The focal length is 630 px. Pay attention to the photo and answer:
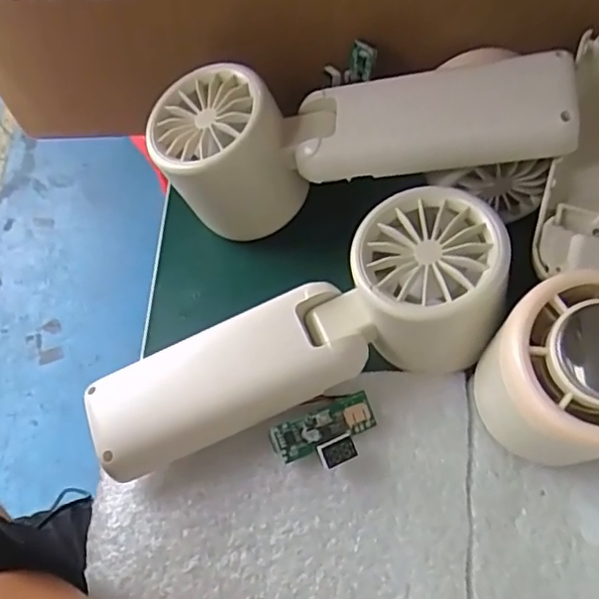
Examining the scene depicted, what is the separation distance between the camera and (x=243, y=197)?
0.272m

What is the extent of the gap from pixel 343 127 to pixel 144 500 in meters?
0.164

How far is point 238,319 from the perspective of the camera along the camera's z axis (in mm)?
243

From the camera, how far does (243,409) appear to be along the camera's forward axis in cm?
22.8

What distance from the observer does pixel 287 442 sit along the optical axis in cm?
22.7

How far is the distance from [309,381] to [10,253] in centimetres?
116.3

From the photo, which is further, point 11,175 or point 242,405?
point 11,175

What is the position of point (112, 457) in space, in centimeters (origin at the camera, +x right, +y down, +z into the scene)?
(-6.8, 5.7, 22.6)

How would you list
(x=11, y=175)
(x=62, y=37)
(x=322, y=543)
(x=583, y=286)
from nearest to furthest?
(x=583, y=286), (x=322, y=543), (x=62, y=37), (x=11, y=175)

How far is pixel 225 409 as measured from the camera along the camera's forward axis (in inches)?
8.98

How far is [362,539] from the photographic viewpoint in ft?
0.711

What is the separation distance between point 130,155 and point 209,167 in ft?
3.497

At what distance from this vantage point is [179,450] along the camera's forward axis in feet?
0.753

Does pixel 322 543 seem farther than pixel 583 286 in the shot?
Yes

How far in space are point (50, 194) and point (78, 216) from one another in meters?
0.085

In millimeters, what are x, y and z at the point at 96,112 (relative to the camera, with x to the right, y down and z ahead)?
(-101, -92, 321)

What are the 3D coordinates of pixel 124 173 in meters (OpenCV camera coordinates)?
(-0.343, -0.246, 1.262)

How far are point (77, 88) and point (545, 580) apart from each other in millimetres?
289

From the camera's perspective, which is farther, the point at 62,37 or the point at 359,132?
the point at 62,37

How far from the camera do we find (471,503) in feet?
0.715

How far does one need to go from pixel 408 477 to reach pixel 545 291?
83mm

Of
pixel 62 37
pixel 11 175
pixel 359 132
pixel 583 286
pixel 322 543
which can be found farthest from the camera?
pixel 11 175
